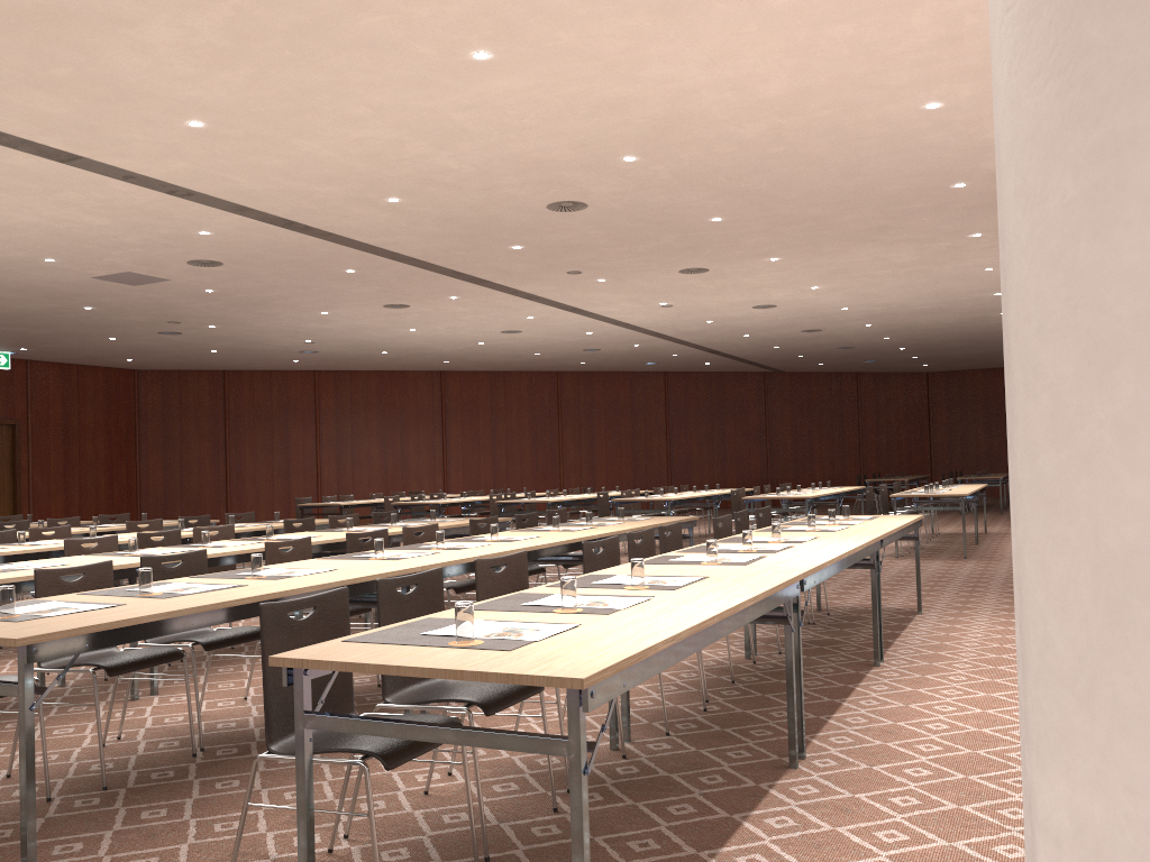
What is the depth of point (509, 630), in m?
3.030
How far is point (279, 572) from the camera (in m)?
5.074
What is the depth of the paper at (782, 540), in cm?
624.3
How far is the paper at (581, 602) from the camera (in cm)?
361.3
